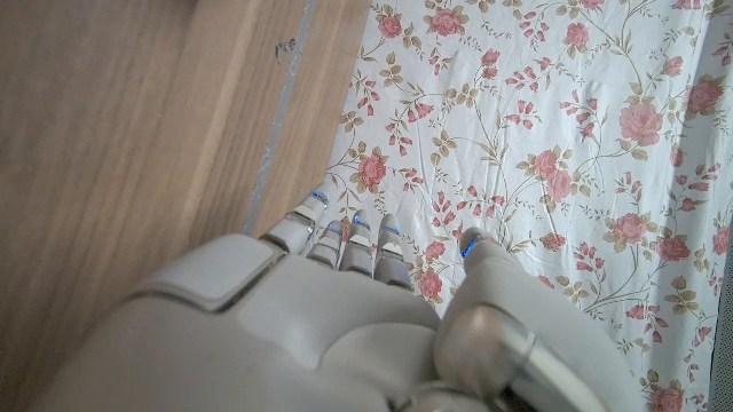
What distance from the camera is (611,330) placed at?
47.9 centimetres

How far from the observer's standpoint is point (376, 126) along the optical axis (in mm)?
501

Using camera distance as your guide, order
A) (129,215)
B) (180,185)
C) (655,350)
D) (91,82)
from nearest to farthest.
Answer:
(91,82) → (129,215) → (180,185) → (655,350)

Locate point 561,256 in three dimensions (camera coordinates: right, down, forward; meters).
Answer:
(0.386, 0.080, 0.490)

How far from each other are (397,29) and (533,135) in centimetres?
33.3

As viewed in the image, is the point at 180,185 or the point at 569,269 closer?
the point at 180,185

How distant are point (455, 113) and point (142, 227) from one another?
0.51 metres

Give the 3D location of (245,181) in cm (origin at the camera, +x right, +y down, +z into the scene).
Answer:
(-10.2, -2.5, 22.3)

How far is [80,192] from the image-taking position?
9.5 cm

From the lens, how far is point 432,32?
0.51m

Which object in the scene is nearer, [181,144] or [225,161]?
[181,144]

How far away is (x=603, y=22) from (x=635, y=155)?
9.99 inches

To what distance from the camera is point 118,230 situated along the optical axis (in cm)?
11.4

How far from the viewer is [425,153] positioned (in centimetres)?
49.9

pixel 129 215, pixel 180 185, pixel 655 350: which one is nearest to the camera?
pixel 129 215

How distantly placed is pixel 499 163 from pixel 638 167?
0.26 metres

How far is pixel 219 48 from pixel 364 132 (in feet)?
1.21

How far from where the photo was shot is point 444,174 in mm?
497

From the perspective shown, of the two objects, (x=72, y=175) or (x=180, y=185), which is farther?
(x=180, y=185)

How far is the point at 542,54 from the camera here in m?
0.51

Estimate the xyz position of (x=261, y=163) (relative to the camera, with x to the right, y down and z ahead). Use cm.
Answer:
(-9.7, -4.4, 24.6)

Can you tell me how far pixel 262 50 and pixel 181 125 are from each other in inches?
3.80

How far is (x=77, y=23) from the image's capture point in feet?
0.27
